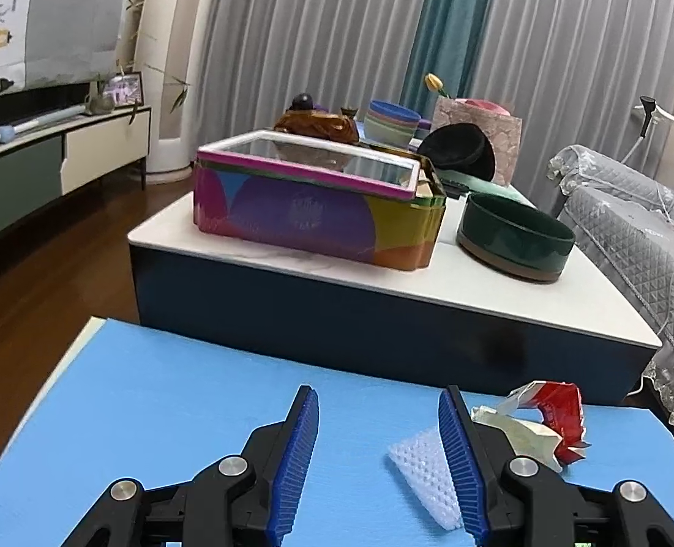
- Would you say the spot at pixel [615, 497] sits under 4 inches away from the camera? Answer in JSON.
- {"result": true}
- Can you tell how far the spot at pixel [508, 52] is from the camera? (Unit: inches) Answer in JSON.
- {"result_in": 67.3}
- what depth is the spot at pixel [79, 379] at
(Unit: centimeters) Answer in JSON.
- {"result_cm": 28.7}
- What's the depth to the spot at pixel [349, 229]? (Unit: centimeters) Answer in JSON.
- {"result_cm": 34.2}
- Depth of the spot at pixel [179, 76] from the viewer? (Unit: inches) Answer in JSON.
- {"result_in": 61.9}
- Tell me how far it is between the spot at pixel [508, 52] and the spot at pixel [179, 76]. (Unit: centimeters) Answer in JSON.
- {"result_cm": 175.1}
